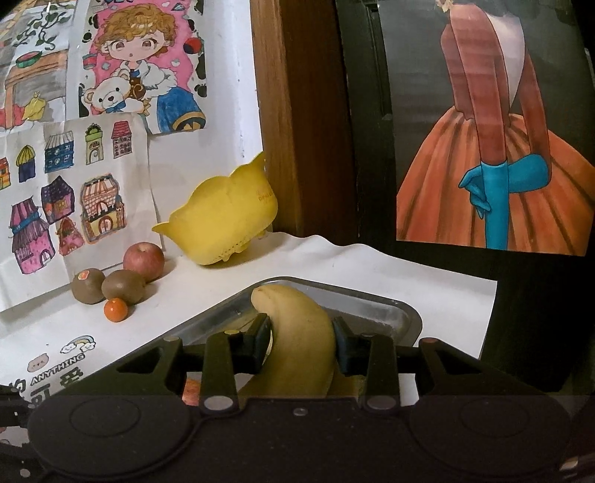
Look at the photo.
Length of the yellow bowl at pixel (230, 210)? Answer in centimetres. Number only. 16.7
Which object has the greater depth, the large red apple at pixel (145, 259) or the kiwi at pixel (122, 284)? large red apple
